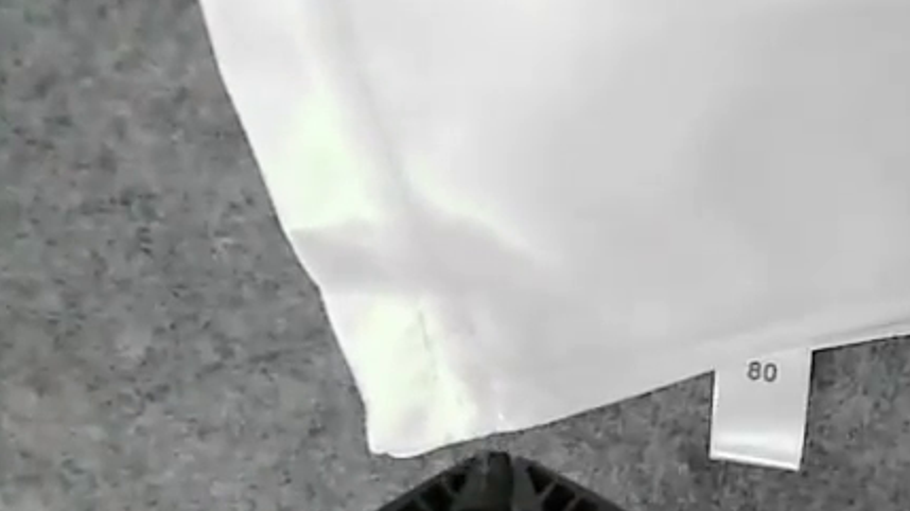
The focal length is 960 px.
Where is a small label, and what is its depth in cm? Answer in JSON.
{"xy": [764, 406], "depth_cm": 15.7}
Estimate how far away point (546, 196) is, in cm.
14.7
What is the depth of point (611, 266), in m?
0.15
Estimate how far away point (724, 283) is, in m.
0.15
